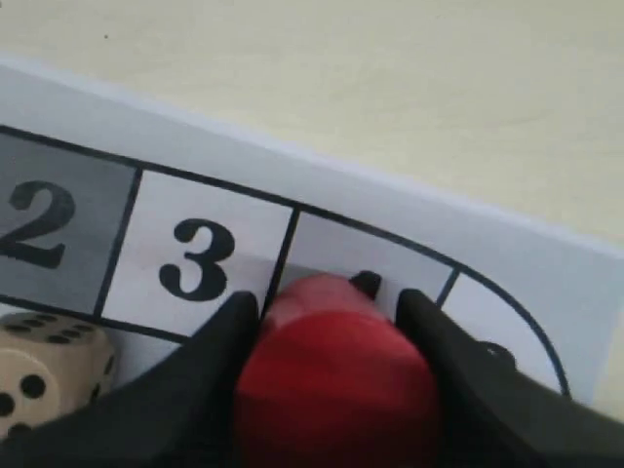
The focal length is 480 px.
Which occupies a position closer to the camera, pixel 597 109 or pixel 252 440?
pixel 252 440

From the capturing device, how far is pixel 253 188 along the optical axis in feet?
0.45

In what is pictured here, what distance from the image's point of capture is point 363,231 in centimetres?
13.9

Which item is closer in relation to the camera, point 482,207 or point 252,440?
point 252,440

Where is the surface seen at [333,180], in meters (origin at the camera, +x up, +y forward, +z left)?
(0.010, 0.139, -0.007)

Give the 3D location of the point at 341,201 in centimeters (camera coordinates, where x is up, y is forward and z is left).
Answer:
(0.4, 13.9, -0.9)

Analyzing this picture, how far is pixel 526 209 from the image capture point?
0.14 meters

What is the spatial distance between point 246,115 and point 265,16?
0.03 m

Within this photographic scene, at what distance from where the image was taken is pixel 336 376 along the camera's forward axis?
7.9 cm

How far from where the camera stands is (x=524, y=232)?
0.14 m

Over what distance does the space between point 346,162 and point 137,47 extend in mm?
67

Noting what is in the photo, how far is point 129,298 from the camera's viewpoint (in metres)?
0.14

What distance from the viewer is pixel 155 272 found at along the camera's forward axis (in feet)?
0.45

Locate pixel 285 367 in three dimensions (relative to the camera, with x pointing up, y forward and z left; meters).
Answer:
(-0.025, 0.079, 0.004)

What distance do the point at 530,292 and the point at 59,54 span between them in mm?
150

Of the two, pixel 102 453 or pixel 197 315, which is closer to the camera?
pixel 102 453

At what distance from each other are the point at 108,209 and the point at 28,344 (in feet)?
0.14

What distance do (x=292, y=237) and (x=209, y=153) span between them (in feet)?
0.11

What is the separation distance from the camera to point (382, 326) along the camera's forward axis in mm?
82

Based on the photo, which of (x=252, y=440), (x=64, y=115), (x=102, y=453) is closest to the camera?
(x=102, y=453)

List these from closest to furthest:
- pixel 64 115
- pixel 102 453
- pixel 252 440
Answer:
pixel 102 453
pixel 252 440
pixel 64 115

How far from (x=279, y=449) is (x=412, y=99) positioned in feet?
0.33

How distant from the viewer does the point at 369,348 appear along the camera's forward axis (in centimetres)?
8.0
